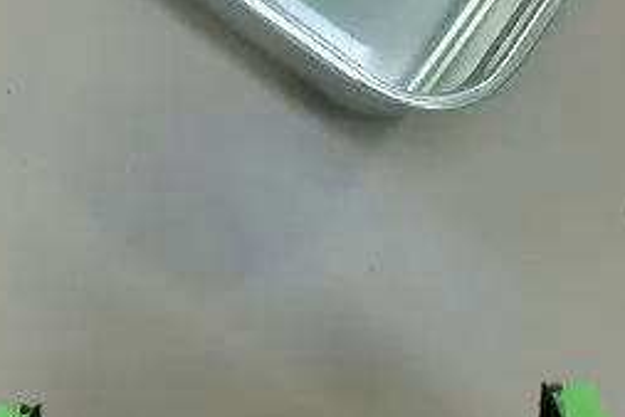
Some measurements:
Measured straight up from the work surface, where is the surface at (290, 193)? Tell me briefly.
Its height is 0.0 cm.
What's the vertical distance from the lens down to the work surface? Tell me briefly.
It's 25.2 cm up.
